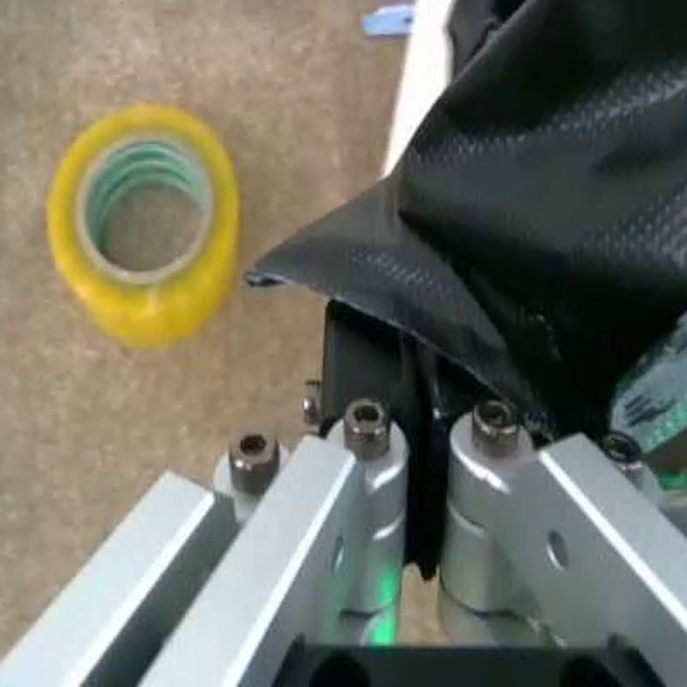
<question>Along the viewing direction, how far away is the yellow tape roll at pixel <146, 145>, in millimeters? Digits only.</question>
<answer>358</answer>
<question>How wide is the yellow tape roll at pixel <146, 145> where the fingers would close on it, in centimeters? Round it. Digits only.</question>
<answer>11</answer>
